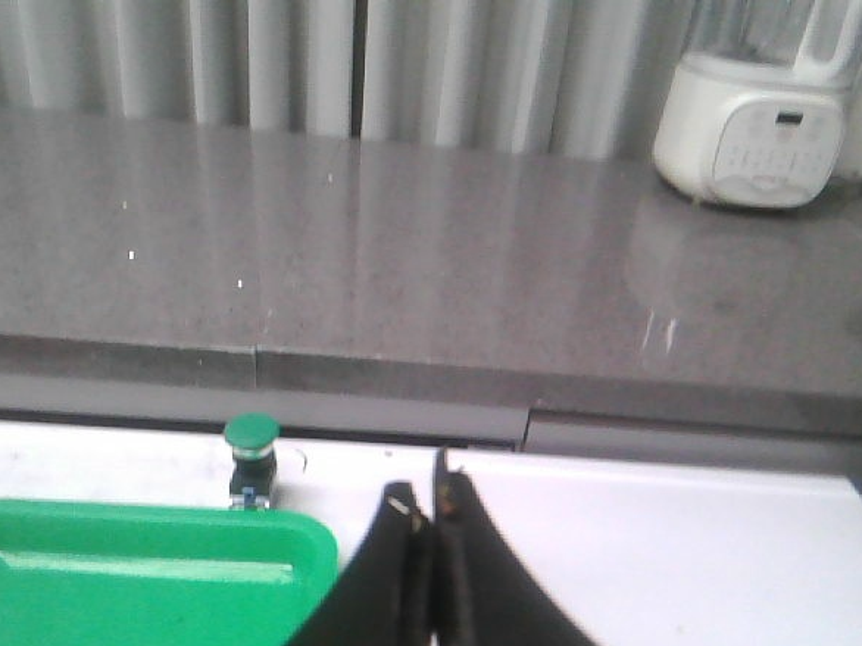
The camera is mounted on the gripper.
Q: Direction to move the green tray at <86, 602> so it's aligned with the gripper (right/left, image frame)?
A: right
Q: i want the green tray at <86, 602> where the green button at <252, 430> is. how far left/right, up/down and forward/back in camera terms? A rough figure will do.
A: 9 cm right, 10 cm up, 5 cm forward
